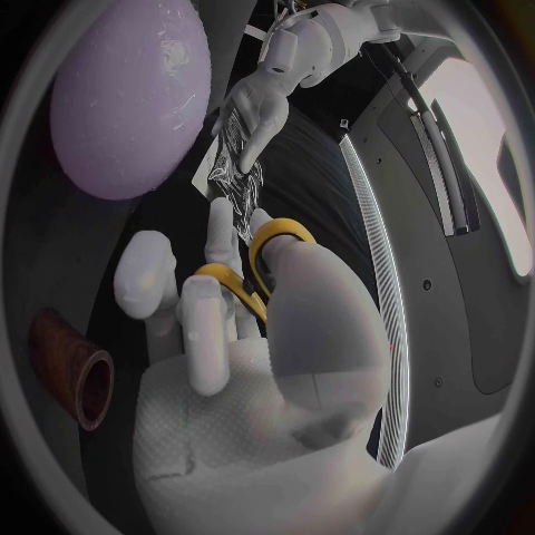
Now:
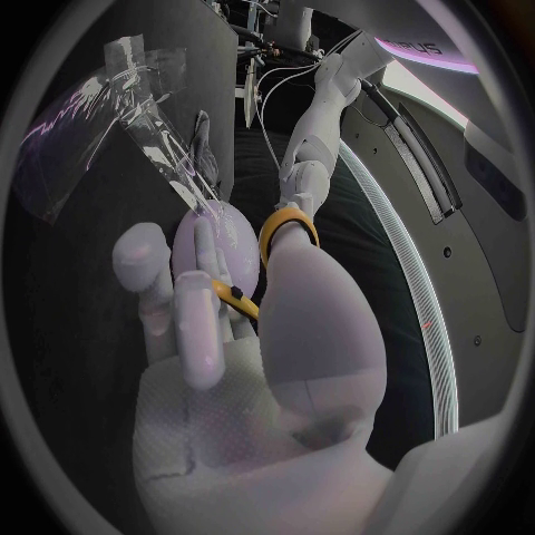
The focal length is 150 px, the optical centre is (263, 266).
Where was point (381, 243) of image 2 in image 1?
[362, 249]
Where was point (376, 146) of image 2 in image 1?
[381, 156]
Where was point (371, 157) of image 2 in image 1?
[373, 165]
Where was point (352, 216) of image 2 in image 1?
[340, 210]
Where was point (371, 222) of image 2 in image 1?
[357, 225]
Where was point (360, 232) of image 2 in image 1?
[344, 228]
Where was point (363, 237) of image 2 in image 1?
[347, 235]
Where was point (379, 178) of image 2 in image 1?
[376, 188]
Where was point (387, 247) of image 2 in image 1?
[367, 256]
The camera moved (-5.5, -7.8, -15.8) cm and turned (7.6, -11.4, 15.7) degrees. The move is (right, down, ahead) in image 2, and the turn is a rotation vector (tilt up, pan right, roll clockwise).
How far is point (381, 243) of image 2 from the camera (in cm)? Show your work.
In image 1: (362, 249)
Lens distortion: too large to triangulate
Estimated depth ≈ 125.4 cm
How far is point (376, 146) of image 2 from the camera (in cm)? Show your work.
In image 1: (381, 156)
Lens distortion: too large to triangulate
Estimated depth ≈ 137.6 cm
